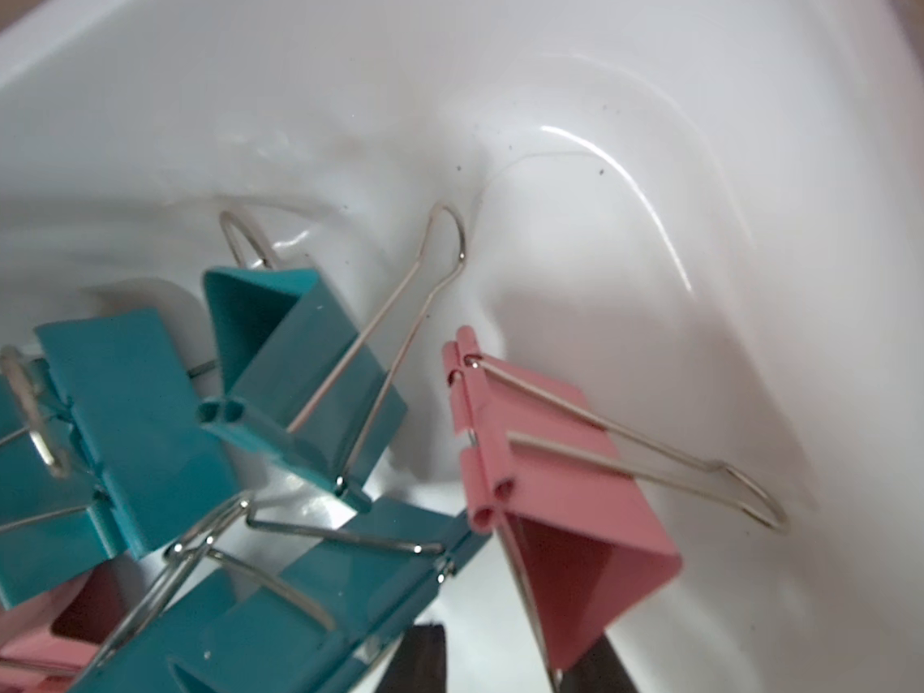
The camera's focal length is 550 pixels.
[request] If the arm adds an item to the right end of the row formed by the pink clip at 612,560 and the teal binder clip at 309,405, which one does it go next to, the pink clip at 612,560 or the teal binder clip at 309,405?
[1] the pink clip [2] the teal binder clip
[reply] [1] the pink clip
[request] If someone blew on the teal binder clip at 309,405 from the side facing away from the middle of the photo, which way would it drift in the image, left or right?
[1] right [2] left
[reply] [1] right
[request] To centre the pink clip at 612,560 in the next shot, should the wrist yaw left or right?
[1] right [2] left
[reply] [1] right
